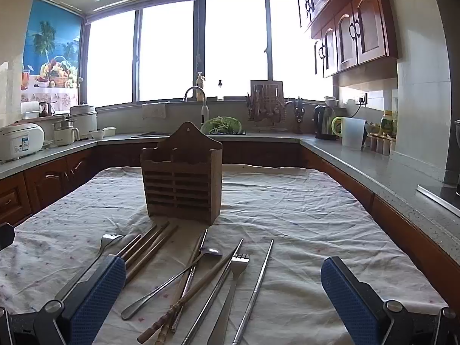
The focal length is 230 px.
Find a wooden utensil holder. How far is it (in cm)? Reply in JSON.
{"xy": [180, 171], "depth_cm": 41.7}
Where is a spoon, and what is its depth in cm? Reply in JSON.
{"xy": [128, 313], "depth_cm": 21.9}
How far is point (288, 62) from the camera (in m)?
1.901
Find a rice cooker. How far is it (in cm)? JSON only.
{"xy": [84, 116], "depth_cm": 166.9}
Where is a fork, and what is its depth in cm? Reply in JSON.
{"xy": [239, 261], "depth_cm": 30.1}
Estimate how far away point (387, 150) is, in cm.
90.1
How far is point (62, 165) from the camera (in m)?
1.176
